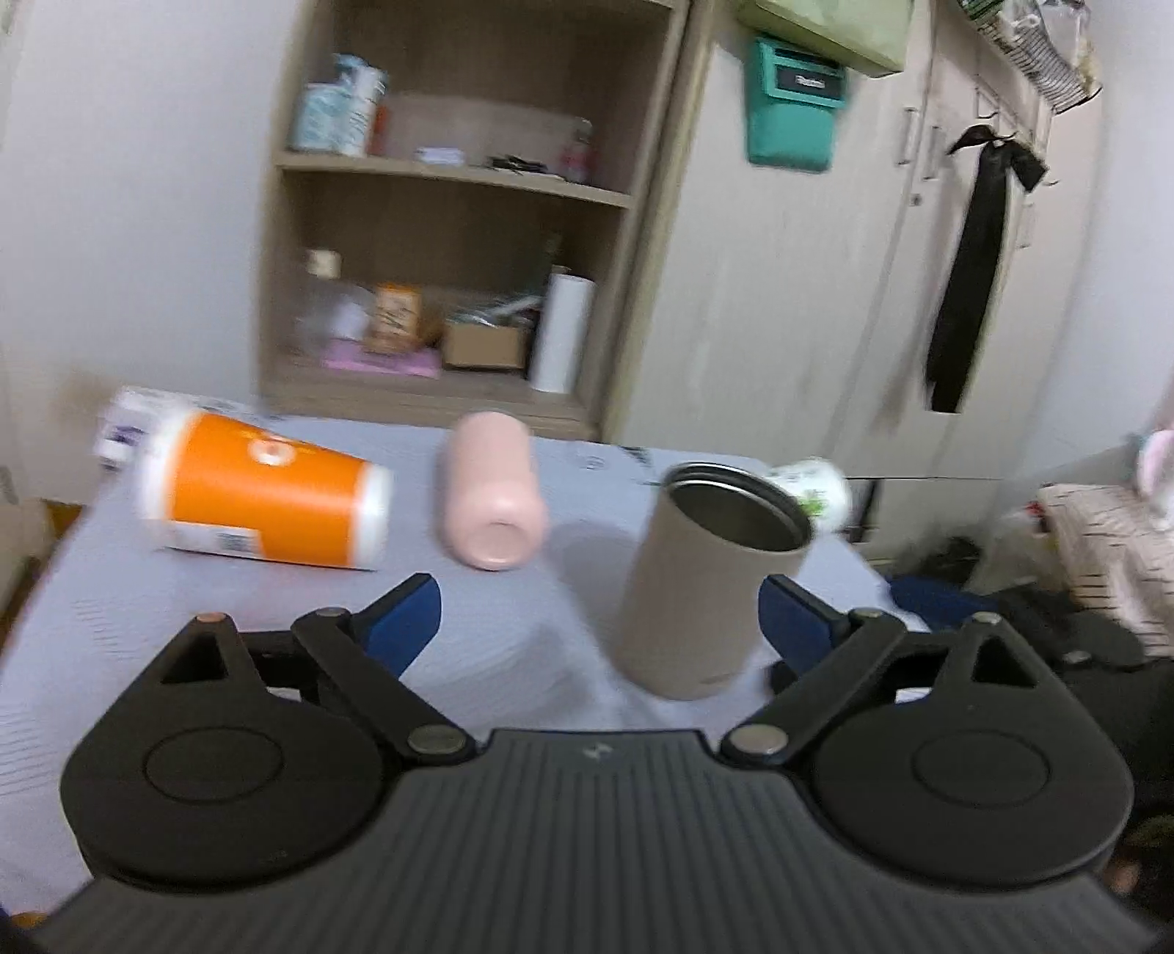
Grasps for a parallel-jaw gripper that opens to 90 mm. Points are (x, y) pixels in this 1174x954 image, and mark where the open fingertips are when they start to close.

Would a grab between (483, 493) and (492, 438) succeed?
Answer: No

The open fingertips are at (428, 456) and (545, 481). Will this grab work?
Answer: Yes

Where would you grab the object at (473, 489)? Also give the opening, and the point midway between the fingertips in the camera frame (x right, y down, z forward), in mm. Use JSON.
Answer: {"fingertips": [[418, 481], [556, 503]], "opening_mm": 89, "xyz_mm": [-67, 26, 339]}

